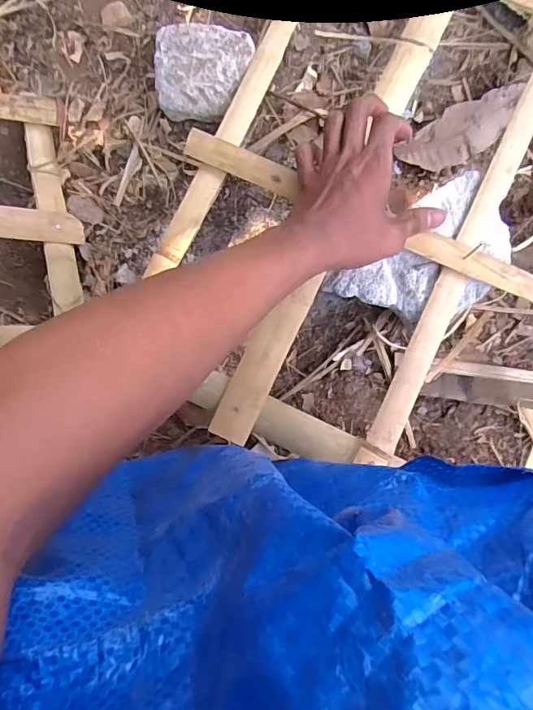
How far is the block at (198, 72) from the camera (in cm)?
45.9
